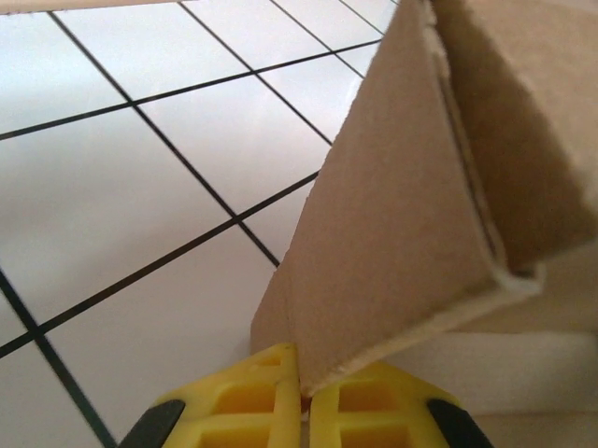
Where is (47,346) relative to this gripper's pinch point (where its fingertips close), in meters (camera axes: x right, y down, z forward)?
(-0.095, 0.011, 0.043)

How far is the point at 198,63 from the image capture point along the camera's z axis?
0.27m

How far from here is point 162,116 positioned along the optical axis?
223 millimetres

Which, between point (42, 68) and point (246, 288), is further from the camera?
point (42, 68)

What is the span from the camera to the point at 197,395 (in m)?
0.07

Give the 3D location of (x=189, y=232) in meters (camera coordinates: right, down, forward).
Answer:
(-0.054, 0.003, 0.184)

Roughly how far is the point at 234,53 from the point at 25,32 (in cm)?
13.5

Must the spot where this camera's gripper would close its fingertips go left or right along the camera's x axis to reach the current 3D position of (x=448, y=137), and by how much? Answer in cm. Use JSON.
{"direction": "right", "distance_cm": 1.6}

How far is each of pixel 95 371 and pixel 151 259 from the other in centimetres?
5.2

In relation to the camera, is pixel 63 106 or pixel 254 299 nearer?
pixel 254 299

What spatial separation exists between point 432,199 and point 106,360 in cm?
14.2

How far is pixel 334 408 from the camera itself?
0.06 meters

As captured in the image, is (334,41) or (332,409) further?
(334,41)

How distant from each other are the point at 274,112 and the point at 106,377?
0.635 ft

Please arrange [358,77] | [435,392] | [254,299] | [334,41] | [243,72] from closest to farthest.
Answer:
[435,392] < [254,299] < [243,72] < [358,77] < [334,41]

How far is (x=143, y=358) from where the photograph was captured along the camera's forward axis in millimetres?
145

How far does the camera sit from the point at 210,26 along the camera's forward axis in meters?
0.30

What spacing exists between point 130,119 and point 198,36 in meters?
0.11

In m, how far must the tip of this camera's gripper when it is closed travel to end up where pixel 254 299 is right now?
0.09

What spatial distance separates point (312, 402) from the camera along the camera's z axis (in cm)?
6.5

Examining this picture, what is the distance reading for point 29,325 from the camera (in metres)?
0.14

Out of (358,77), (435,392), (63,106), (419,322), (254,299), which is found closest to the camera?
(419,322)

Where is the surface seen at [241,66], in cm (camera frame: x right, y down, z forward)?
(-4.2, -12.1, 28.0)

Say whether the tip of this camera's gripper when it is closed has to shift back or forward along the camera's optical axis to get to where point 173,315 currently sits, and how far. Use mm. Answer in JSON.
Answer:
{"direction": "forward", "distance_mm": 65}

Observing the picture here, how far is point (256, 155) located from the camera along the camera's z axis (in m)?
0.23

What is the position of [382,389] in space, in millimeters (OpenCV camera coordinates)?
(16, 31, 70)

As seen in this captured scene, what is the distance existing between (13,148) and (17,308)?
0.09 m
